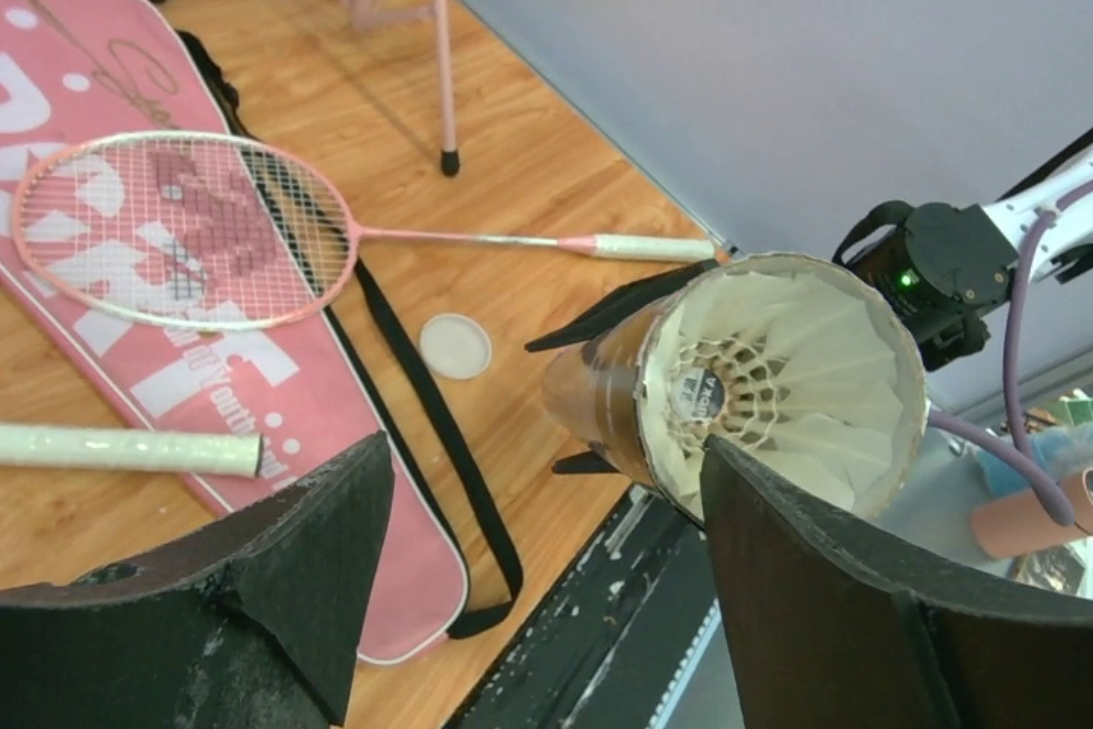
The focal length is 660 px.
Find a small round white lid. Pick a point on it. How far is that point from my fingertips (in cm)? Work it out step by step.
Where the fingertips would meet: at (546, 448), depth ≈ 14.9 cm
Small round white lid: at (453, 337), depth ≈ 59.6 cm
Forward = object depth - fingertip depth = 59.6 - 14.9 = 44.7 cm
Right of the fingertips ≈ -8.8 cm
Down from the fingertips ≈ -4.7 cm
Total distance = √(forward² + right² + down²) = √(44.7² + (-8.8)² + (-4.7)²) = 45.8 cm
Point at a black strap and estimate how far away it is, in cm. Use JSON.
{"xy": [475, 621], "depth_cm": 46.3}
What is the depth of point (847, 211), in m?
0.798
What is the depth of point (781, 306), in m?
0.155
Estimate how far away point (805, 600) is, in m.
0.089
